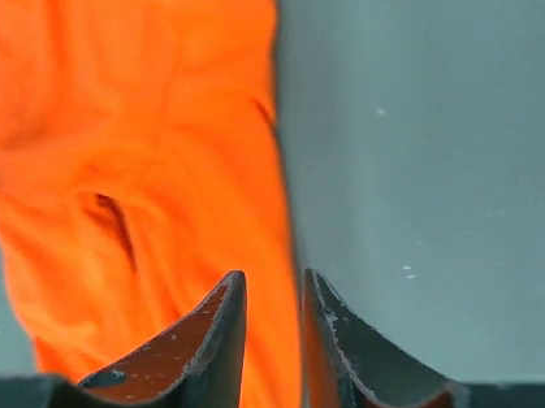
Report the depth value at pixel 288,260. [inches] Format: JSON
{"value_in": 11.2}
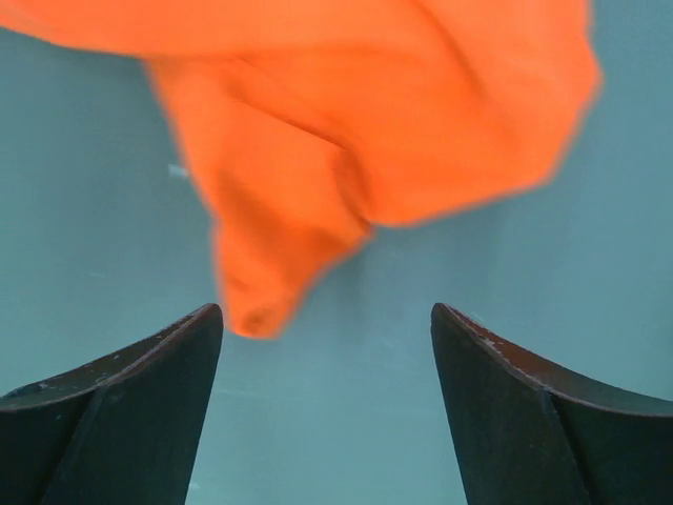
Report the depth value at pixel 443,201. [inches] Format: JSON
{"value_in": 8.2}
